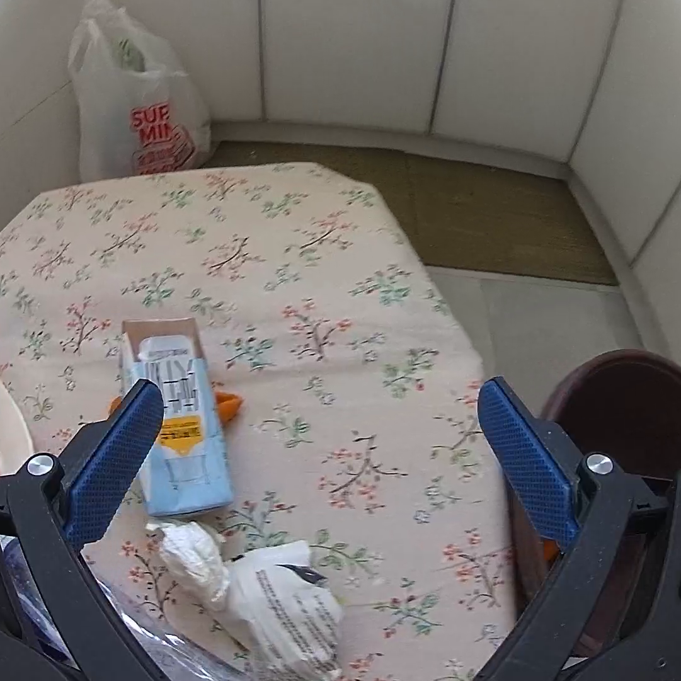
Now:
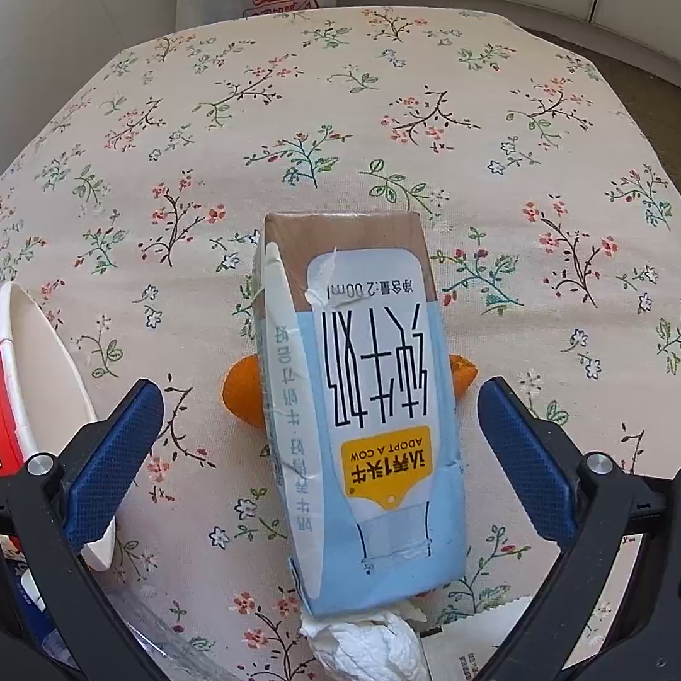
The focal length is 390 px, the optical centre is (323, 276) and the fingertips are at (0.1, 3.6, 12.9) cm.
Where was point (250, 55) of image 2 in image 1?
[128, 213]
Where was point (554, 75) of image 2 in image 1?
[332, 211]
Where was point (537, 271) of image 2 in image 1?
[287, 346]
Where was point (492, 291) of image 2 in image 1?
[255, 359]
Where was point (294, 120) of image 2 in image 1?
[151, 263]
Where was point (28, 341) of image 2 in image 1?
out of view
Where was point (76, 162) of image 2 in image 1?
[13, 284]
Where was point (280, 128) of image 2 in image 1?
[143, 269]
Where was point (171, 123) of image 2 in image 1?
[77, 262]
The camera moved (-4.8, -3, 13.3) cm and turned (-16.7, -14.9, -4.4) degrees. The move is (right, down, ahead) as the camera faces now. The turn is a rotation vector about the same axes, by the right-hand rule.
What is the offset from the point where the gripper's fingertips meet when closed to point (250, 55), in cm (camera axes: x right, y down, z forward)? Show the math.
In image 1: (128, 213)
Lens distortion: too large to triangulate
Depth by eye ~ 26.0 cm
Right of the camera ~ -5.6 cm
Down from the camera ~ -16.9 cm
Offset = (right, down, depth) - fingertips = (-5.6, -16.9, 26.0) - (0.1, 3.6, 12.9) = (-5.7, -20.5, 13.1) cm
Would closing now pinch that exact spot? no
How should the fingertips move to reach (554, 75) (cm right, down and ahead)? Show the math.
In image 1: (332, 211)
Lens distortion: too large to triangulate
Depth by eye ~ 21.5 cm
Right of the camera ~ 16.5 cm
Down from the camera ~ -14.4 cm
Offset = (right, down, depth) - fingertips = (16.5, -14.4, 21.5) - (0.1, 3.6, 12.9) = (16.4, -18.0, 8.6) cm
Would closing now pinch that exact spot? no
